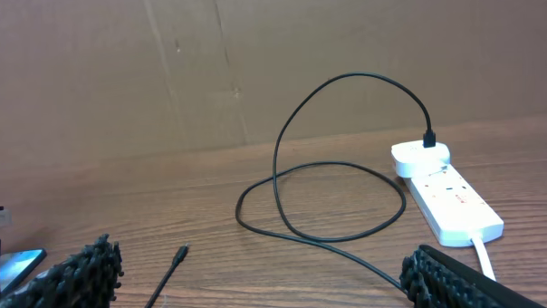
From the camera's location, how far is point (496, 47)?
1.698ft

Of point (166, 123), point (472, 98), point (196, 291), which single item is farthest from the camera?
point (166, 123)

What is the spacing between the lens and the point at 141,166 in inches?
26.11

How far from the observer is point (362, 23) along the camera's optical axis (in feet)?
1.75

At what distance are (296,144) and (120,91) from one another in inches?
16.21

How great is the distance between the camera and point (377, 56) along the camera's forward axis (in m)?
0.55

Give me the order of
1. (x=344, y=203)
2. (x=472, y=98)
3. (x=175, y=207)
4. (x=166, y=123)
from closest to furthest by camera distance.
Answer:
(x=344, y=203) < (x=175, y=207) < (x=472, y=98) < (x=166, y=123)

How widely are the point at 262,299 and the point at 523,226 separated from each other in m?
0.29

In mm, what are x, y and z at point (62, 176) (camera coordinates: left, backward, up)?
(504, -692, -53)

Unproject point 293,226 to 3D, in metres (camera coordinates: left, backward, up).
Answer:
(-0.027, -0.391, -0.095)

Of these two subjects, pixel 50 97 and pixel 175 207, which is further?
pixel 50 97

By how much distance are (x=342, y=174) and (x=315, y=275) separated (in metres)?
0.21

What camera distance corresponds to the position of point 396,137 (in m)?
0.56

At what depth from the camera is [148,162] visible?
674mm

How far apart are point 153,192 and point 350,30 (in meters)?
0.47

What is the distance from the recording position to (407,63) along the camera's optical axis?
55.1cm

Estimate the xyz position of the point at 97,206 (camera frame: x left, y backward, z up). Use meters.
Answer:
(0.321, -0.530, -0.095)

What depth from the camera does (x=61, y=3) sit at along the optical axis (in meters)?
0.59

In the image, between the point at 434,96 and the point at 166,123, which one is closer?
the point at 434,96

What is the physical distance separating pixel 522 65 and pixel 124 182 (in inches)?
30.93

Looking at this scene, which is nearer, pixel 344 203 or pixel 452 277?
pixel 452 277

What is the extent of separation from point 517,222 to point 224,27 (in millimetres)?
544

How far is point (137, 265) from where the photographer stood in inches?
14.66
